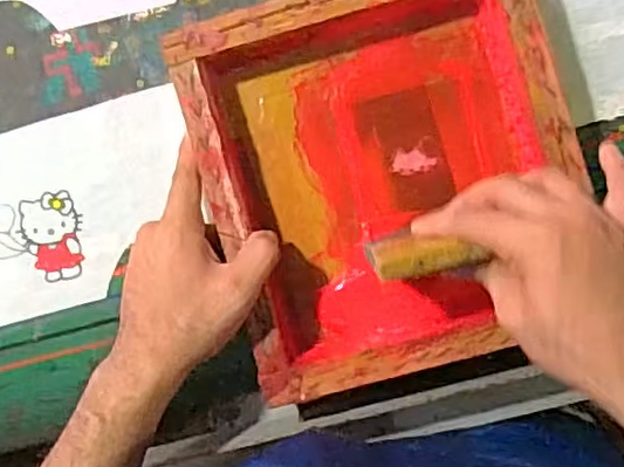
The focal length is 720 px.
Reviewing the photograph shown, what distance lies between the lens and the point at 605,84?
50.6cm

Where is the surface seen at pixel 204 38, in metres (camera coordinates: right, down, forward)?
(-0.072, -0.131, 0.474)

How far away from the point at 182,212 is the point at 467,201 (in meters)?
0.182

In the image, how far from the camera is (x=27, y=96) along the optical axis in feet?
1.744

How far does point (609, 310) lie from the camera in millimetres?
365

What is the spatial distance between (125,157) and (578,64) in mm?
332

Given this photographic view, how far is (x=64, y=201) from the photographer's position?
53.3cm

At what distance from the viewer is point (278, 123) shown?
0.517 meters

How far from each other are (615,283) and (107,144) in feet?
1.170

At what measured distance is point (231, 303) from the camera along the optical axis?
0.450 metres

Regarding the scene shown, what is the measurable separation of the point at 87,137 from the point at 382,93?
220 millimetres

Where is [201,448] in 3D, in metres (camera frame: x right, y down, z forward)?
(-0.082, 0.160, 0.542)

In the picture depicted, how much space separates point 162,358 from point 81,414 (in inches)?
2.27

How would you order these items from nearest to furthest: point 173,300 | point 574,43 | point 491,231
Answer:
point 491,231 → point 173,300 → point 574,43

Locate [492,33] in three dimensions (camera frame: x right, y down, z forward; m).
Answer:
(0.126, -0.140, 0.500)

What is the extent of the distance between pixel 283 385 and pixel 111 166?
8.04 inches

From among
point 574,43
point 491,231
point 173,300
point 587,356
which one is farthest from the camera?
point 574,43

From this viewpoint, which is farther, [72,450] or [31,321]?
[31,321]

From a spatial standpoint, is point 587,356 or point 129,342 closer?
point 587,356

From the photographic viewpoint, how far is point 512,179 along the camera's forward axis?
1.391 feet

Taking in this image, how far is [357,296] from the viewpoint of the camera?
51.7 centimetres

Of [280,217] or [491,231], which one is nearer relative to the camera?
[491,231]

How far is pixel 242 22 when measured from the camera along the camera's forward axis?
1.557 feet
